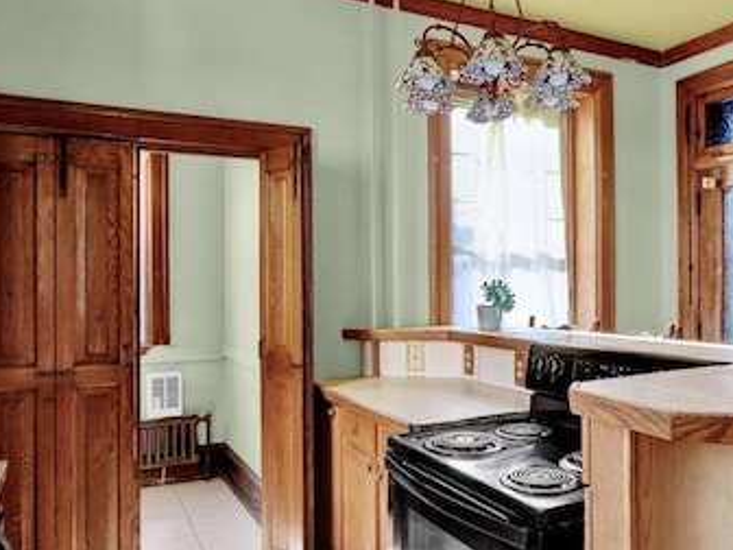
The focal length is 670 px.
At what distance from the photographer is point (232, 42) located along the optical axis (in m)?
3.32

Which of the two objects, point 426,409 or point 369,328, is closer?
point 426,409

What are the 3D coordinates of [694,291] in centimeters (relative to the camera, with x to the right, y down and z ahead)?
(209, 10, 404)

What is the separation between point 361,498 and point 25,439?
4.56 ft

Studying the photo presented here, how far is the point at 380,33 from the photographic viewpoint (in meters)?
3.57

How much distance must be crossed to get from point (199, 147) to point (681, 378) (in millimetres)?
2460

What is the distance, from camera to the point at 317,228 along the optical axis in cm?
342

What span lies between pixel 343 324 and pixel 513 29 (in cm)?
197

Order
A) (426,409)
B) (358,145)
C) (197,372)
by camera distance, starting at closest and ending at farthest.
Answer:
1. (426,409)
2. (358,145)
3. (197,372)

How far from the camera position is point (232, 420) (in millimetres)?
4954

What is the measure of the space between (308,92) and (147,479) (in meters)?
3.07

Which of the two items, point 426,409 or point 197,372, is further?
point 197,372

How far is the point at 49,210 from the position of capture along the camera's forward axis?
2.92 m

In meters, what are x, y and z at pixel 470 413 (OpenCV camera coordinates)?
(0.39, 0.52, 2.43)

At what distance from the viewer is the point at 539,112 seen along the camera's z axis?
13.4 feet

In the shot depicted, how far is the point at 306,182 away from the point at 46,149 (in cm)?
104

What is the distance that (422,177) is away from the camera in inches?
142

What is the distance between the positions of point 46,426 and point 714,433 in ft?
8.80

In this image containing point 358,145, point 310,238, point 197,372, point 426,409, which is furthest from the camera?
point 197,372

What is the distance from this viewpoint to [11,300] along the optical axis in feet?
9.44

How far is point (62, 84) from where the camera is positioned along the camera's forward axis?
3035mm

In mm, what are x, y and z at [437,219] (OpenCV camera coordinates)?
(399, -296, 3640)

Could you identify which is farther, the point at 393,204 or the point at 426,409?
the point at 393,204
